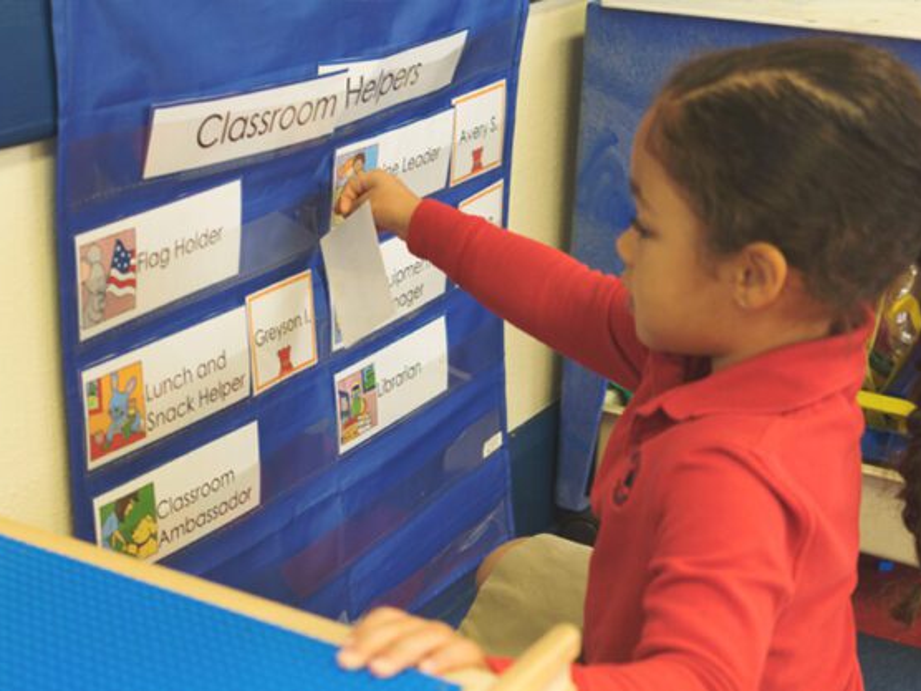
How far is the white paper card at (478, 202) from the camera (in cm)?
168.5
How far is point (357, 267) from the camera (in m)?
1.430
